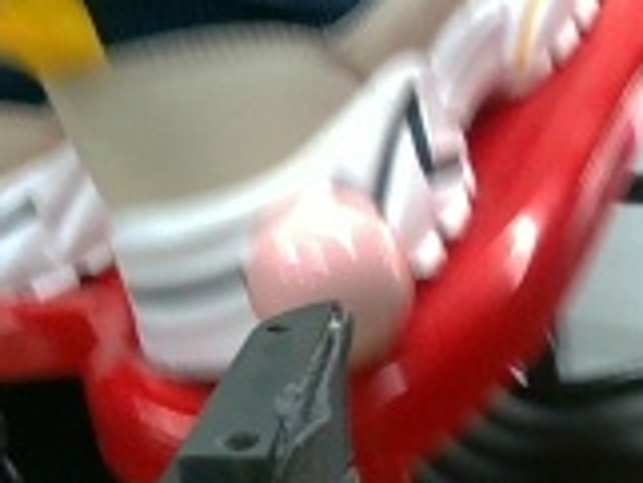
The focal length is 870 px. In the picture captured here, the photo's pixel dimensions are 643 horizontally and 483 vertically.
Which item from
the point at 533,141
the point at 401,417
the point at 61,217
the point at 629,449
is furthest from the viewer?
the point at 629,449

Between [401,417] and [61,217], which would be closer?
[401,417]

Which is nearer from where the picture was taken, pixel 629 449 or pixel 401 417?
pixel 401 417

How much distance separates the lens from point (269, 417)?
0.265 ft

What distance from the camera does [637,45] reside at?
0.729 feet

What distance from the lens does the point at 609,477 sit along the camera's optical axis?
357 millimetres

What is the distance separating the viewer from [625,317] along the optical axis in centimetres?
180.2

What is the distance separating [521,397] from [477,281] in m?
0.25

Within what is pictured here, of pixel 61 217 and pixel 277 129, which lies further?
pixel 61 217

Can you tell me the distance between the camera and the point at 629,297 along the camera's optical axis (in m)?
1.79

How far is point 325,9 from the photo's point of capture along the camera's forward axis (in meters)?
0.20

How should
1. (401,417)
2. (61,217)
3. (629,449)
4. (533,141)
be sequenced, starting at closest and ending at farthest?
(401,417) → (533,141) → (61,217) → (629,449)

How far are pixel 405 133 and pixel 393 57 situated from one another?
21 mm

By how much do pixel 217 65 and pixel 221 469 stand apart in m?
0.13

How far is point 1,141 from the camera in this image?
0.955 ft

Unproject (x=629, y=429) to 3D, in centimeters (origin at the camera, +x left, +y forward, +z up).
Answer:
(-13.8, 37.0, -8.4)

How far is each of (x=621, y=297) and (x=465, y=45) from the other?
5.589 ft

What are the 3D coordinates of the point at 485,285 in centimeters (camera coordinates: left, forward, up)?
(-3.6, 18.8, -1.0)

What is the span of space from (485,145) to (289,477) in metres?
0.17

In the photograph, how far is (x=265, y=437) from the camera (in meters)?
0.08

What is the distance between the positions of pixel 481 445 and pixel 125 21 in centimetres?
28.9

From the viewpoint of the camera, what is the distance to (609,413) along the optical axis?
384 millimetres

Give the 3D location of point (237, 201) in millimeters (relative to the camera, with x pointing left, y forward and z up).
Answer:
(17, 198, 8)
